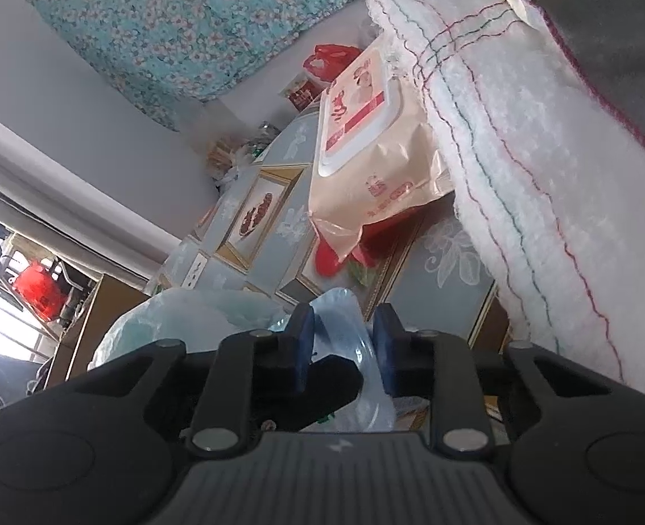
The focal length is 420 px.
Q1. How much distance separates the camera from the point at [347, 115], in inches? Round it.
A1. 12 inches.

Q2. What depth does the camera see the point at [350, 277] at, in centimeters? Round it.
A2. 30 centimeters.

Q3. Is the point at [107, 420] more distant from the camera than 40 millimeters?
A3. Yep.

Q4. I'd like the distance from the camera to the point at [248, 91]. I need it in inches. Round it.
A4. 72 inches.

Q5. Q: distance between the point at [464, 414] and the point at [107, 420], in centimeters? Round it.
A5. 6 centimeters.

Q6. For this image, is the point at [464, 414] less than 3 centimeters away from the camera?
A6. Nope.

